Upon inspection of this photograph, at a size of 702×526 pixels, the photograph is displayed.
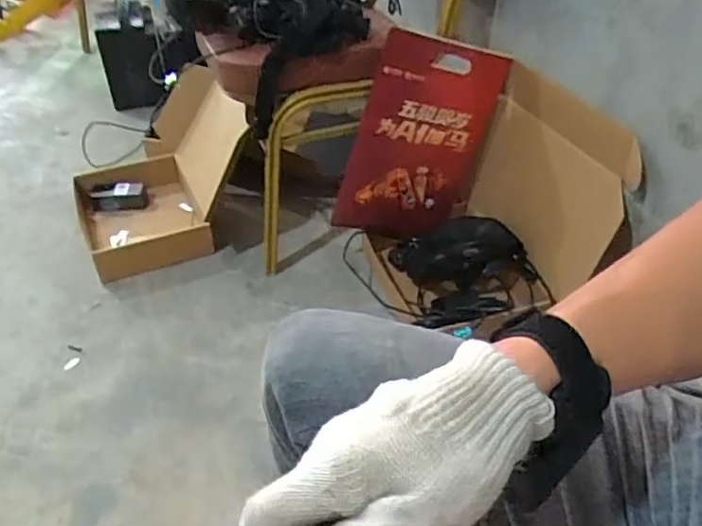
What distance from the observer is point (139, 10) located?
6.567 ft

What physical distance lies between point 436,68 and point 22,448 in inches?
40.52

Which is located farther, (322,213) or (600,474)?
(322,213)

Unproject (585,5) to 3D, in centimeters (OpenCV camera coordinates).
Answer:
(39.5, -43.4, 101.1)

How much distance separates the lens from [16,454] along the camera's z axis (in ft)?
3.25

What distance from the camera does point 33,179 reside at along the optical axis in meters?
1.68

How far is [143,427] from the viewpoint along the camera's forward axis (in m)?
1.03

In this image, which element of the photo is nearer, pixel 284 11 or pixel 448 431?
pixel 448 431

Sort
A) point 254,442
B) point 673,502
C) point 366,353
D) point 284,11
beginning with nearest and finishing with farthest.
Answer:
point 673,502 < point 366,353 < point 254,442 < point 284,11

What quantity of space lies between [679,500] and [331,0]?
1141 mm

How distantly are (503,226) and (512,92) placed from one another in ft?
0.90

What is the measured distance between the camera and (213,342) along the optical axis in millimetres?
1187

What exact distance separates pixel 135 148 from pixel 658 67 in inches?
54.10

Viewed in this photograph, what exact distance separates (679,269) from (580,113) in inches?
40.34

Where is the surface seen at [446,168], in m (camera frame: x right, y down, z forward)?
(0.211, -0.208, 1.324)

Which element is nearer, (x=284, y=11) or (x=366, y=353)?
(x=366, y=353)

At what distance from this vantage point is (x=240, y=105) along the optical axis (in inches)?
48.58

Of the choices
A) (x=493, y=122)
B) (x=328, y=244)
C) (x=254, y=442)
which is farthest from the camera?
(x=328, y=244)

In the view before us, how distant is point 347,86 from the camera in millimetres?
1195

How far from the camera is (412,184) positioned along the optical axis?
4.317ft

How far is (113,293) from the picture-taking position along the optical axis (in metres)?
1.33

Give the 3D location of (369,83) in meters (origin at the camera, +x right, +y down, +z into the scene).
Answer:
(0.036, -0.360, 1.200)

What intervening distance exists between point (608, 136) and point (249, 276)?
846mm
